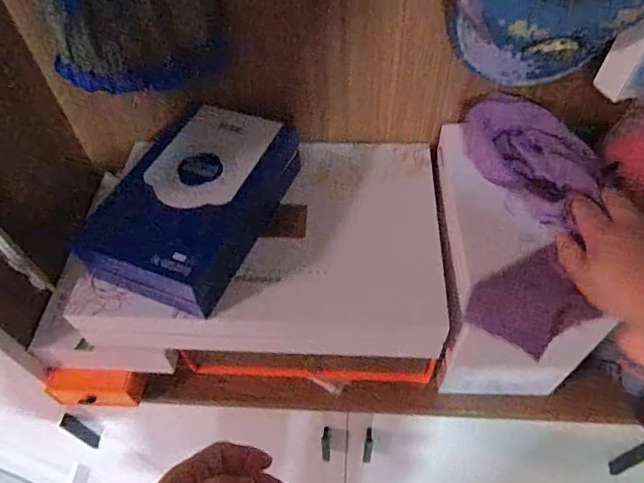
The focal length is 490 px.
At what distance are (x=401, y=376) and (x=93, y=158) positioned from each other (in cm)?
46.9

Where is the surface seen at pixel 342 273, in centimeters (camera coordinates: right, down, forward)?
(2.1, 3.2, 49.3)

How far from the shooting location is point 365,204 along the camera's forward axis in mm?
539

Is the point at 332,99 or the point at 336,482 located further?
the point at 336,482

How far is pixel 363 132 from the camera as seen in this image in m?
0.580

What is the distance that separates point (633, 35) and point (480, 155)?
16.4 centimetres

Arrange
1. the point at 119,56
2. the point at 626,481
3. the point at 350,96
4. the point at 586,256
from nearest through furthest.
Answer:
the point at 586,256 < the point at 119,56 < the point at 350,96 < the point at 626,481

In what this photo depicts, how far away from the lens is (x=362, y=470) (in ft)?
4.110

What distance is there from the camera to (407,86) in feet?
1.743

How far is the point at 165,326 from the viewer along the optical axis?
474 millimetres

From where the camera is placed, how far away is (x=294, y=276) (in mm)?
488

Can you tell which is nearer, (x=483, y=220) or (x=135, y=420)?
(x=483, y=220)

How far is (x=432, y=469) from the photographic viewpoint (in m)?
1.293

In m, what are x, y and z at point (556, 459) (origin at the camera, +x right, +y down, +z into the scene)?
(0.609, 0.566, 1.274)

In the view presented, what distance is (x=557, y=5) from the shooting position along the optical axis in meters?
0.362

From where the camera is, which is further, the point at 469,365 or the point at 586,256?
the point at 469,365

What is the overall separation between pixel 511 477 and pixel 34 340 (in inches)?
47.95

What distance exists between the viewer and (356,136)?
58.6cm

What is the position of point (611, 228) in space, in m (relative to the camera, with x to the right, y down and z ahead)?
(0.248, -0.011, 0.422)

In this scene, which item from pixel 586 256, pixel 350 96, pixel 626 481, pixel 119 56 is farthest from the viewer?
pixel 626 481

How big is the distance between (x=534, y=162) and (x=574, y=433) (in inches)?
42.02

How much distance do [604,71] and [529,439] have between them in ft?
3.647

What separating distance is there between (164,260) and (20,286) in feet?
0.600
